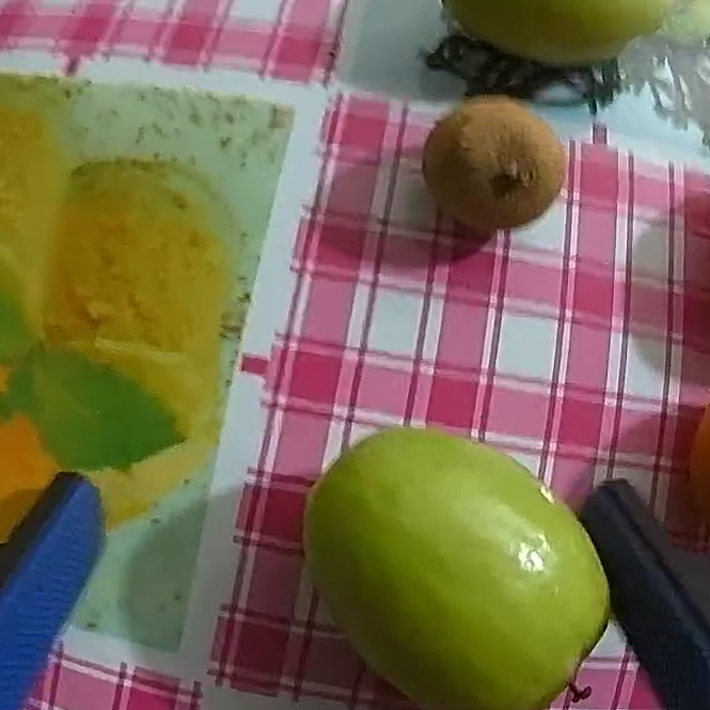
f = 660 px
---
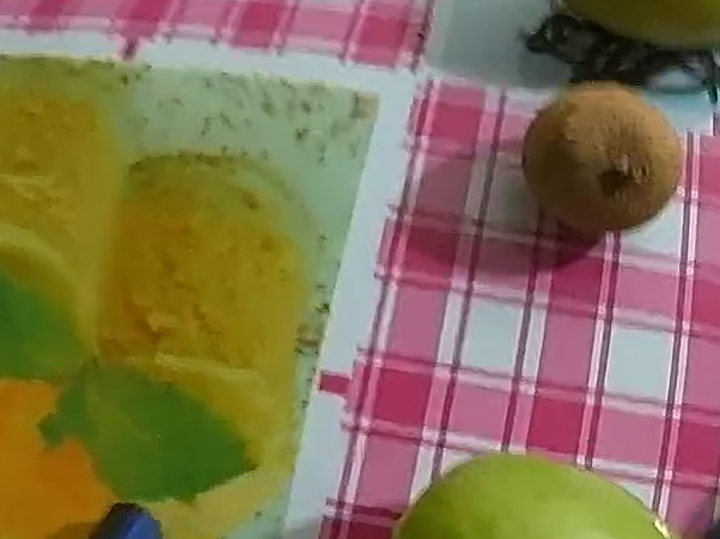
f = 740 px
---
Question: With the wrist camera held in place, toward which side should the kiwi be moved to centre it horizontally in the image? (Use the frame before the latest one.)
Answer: left

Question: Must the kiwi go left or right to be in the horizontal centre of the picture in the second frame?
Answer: left

